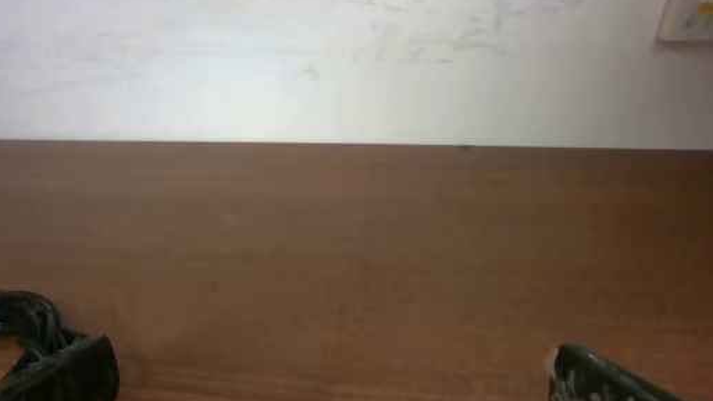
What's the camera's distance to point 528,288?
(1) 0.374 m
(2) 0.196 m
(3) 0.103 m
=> 1
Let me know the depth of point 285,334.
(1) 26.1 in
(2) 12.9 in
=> 2
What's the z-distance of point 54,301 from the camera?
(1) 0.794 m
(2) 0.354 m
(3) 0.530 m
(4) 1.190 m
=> 2
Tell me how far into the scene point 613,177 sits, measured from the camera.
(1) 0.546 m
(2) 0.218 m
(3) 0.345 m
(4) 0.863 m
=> 1
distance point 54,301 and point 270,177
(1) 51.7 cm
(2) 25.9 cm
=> 2
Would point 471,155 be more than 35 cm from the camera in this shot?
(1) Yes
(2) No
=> 1
